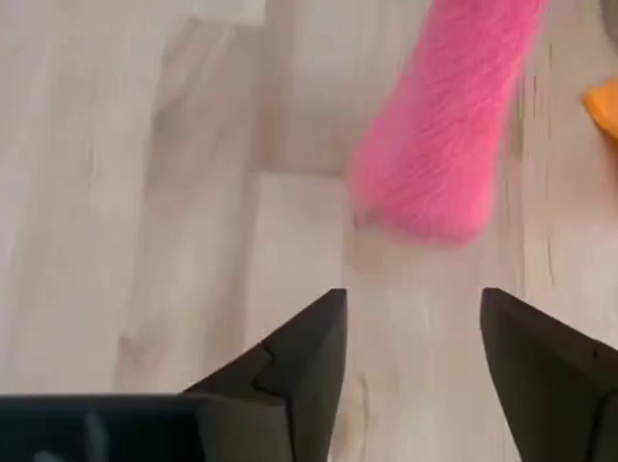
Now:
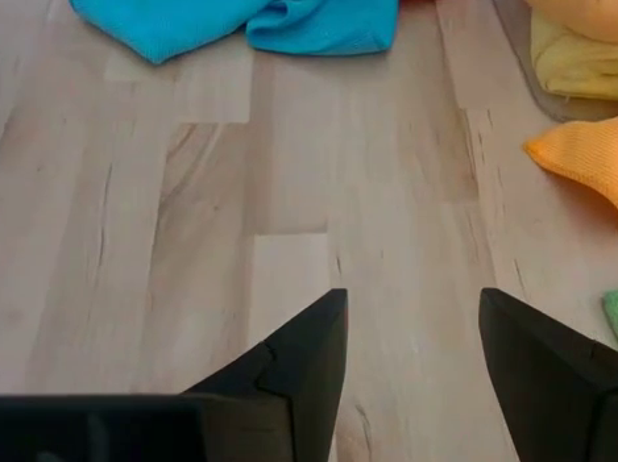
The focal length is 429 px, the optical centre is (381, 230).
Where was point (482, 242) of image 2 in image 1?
[516, 211]
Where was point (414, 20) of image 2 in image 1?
out of view
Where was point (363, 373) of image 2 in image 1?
[368, 341]
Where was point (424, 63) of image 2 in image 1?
out of view
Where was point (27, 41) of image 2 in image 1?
out of view
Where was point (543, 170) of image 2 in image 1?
[600, 131]
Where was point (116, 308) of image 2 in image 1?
[104, 242]
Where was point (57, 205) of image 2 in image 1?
[31, 109]
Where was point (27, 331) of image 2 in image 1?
[4, 257]
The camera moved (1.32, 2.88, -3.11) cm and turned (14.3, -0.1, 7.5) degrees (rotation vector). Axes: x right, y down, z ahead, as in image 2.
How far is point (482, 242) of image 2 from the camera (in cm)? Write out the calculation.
Same point in image 1: (516, 211)
Lens distortion: small
Corrected for the turn = (516, 211) rotated by (-14.3, 0.1, -7.5) degrees = (522, 301)
Disparity in y = 301 − 242 = 59 px
Pixels from centre = 301 − 230 = 71 px
Depth = (focal length × move down − pixels from centre × move ahead) ÷ disparity = (429 × 2.88 − 71 × (-3.11)) ÷ 59 = (1235.52 − (-220.81)) ÷ 59 = 1456.33 ÷ 59 = 24.7 cm
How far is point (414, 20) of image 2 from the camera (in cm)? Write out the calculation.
Same point in image 1: out of view, so can't triangulate
Depth by eye ≈ 33.2 cm
